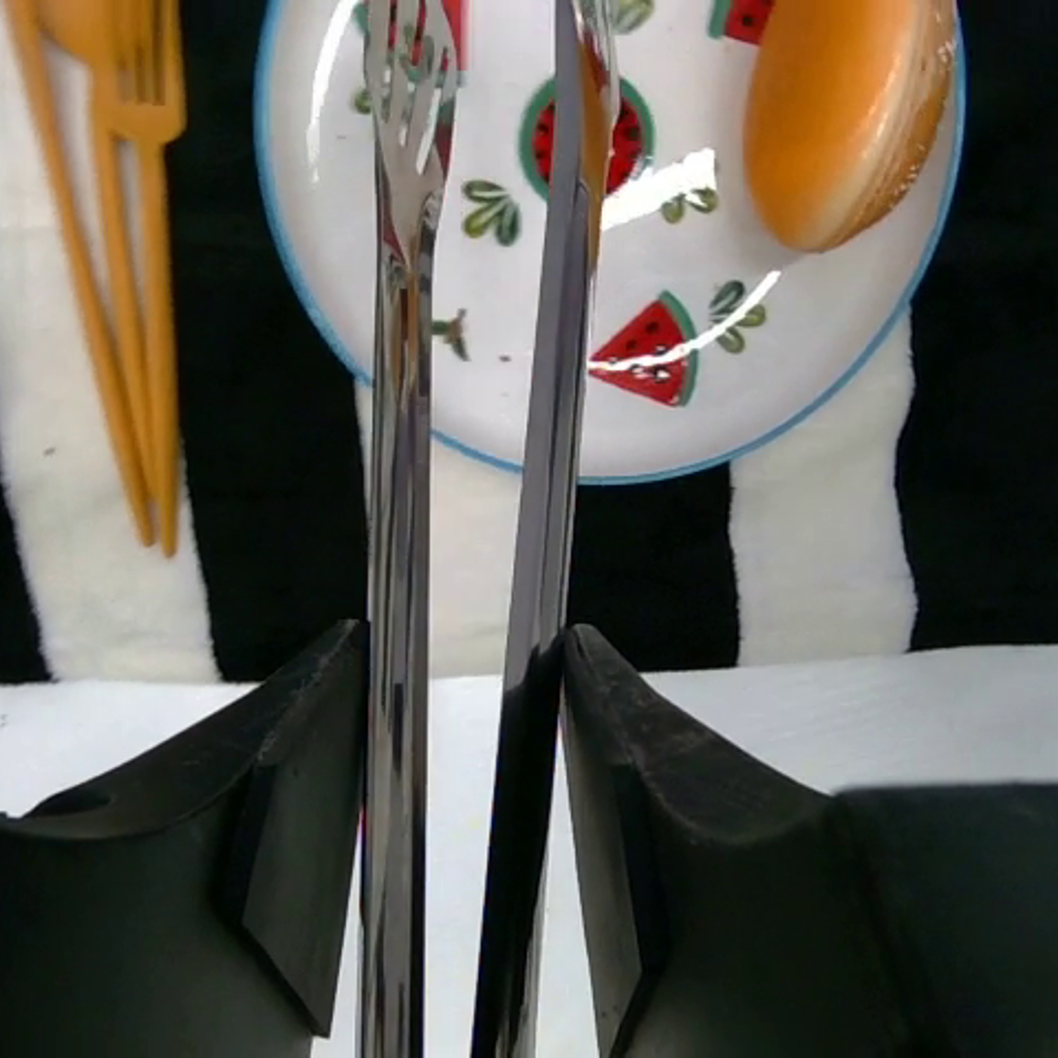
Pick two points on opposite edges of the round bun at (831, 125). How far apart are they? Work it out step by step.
True span ≈ 4.9 cm
Edge pixels: (746, 125), (937, 125)
Apparent span = 937 - 746 = 191 px
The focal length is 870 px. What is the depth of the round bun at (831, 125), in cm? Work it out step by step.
Distance = focal length * true span / apparent span = 870 * 4.9 / 191 = 22.3 cm
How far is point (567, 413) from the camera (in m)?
0.134
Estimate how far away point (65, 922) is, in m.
0.049
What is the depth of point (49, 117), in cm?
25.6
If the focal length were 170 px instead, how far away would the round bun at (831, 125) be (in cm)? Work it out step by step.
Distance = focal length * true span / apparent span = 170 * 4.9 / 191 = 4.4 cm
